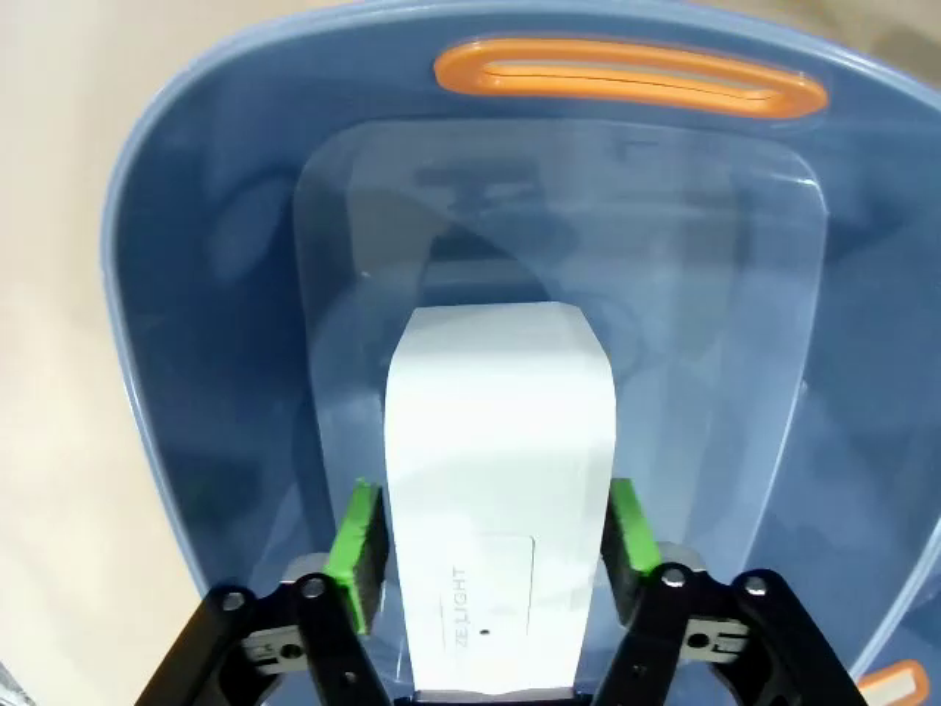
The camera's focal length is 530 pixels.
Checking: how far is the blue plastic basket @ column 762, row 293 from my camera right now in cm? 17.0 centimetres.
